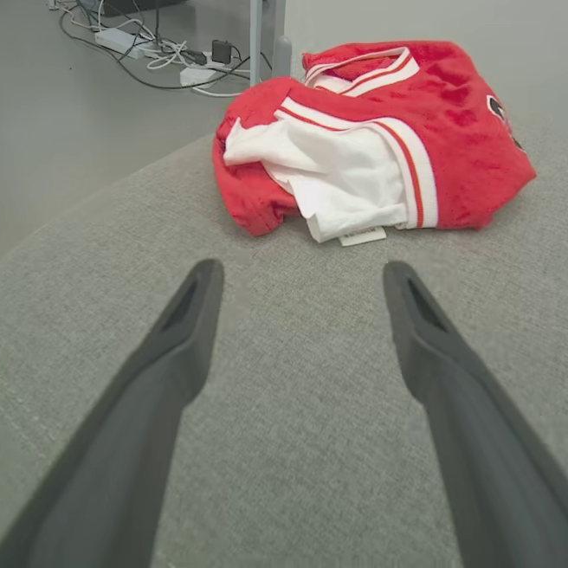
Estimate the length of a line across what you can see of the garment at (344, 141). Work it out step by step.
Actual span ≈ 17.8 cm
Endpoints: (213, 153), (510, 127)
Apparent span = √((510 − 213)² + (153 − 127)²) = 298 px
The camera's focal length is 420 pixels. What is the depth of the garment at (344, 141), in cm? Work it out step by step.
Depth = focal length × actual span ÷ apparent span = 420 × 17.8 ÷ 298 = 25.1 cm
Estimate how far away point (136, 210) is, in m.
0.24
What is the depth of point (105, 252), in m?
0.22
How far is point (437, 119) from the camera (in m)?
0.24
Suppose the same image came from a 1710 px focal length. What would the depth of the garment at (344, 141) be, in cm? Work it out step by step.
Depth = focal length × actual span ÷ apparent span = 1710 × 17.8 ÷ 298 = 102.1 cm
